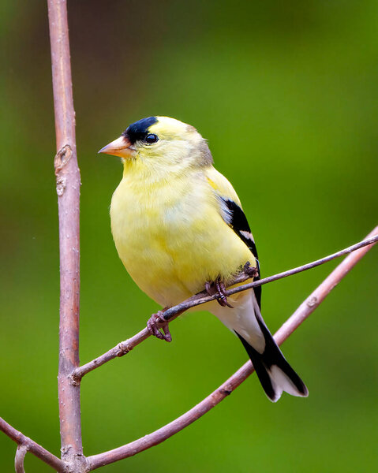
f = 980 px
### Estimate how far from the lens the surface at (65, 101) is.
The distance between the lens and the surface at (65, 101) is 0.317m.

### what is distance of the american goldfinch at (191, 237) to the camera
Measured from the camera, the american goldfinch at (191, 237) is 0.335m away.

### For this image, determine the depth of the surface at (206, 264).
The surface at (206, 264) has a depth from the camera of 0.340m.

### The surface at (176, 164) is how far from the camera?
The surface at (176, 164) has a depth from the camera of 0.358m.

